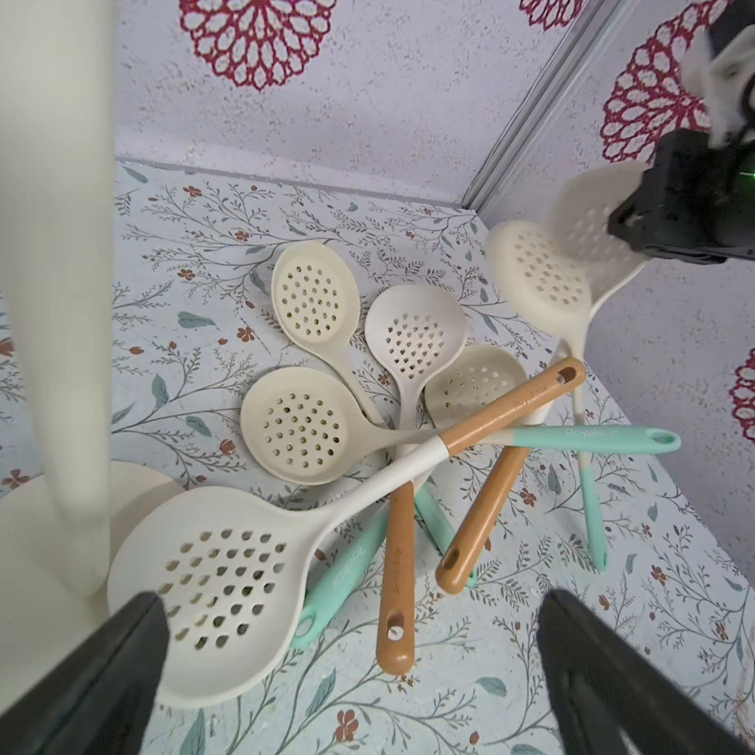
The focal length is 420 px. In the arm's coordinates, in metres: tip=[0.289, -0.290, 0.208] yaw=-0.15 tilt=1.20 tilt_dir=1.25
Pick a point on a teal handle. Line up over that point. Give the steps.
Teal handle: at (340, 580)
Spot straight below the gripper: (237, 686)
Error right in the picture ≈ 0.063 m
Error up in the picture ≈ 0.060 m
Picture right, in the arm's axes = (cos(yaw), sin(yaw)) = (cos(-0.15), sin(-0.15)) = (0.989, -0.149)
Picture up, in the arm's axes = (-sin(yaw), cos(yaw)) = (0.149, 0.989)
Move = error right × picture right + error up × picture up = 0.063 × (0.989, -0.149) + 0.060 × (0.149, 0.989) = (0.071, 0.050) m
Goal = tip + move = (0.289, -0.290) + (0.071, 0.050) = (0.360, -0.240) m
Length of the move = √(0.071² + 0.050²) = 0.087 m
Lined up before the move (within 0.02 m)? 0.087 ≥ 0.02, so no
